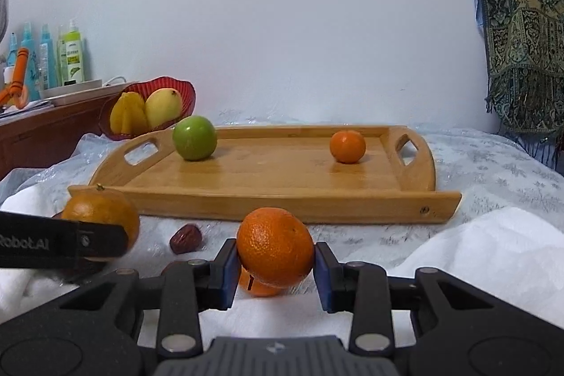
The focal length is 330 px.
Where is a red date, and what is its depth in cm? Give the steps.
Pixel: (186, 239)
Opposite edges: (182, 226), (188, 253)
Span in the image = √((188 - 182)² + (253 - 226)²) = 28 px
Real span ≈ 2.2 cm
Distance from the camera = focal length · real span / span in the image = 330 · 2.2 / 28 = 25.9 cm
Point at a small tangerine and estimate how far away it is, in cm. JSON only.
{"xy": [275, 245], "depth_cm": 13.0}
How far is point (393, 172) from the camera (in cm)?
34.7
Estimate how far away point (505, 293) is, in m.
0.163
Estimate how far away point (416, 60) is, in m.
0.735
